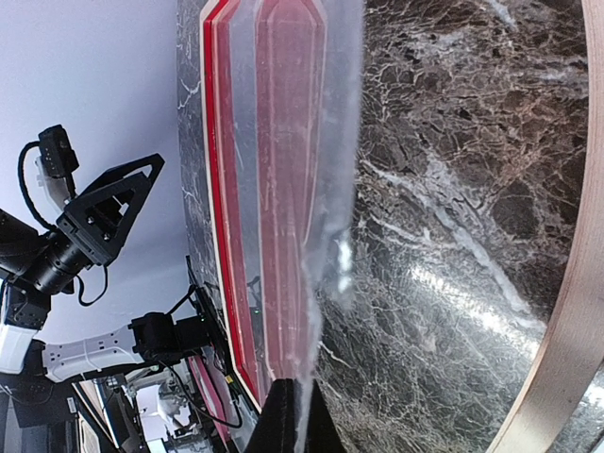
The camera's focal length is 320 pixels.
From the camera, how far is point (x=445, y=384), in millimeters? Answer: Estimated at 116 mm.
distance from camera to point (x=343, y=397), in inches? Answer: That's 7.7 in.
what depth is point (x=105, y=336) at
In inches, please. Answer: About 19.5 in.
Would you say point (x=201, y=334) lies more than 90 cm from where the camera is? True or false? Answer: false
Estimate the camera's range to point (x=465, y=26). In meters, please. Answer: The depth is 0.081 m.
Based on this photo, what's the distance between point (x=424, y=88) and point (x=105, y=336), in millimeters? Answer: Just about 605 mm.
